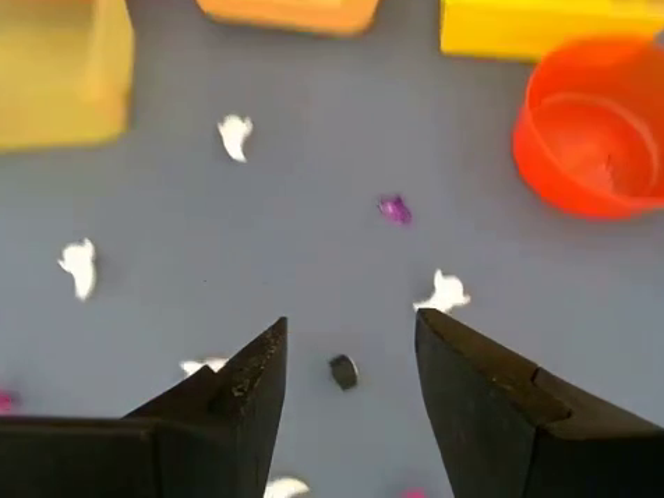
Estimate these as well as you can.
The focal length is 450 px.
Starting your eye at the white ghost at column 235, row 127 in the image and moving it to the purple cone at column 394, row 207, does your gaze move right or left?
right
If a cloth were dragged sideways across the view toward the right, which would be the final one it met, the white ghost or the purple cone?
the purple cone
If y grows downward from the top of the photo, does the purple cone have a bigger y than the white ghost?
yes
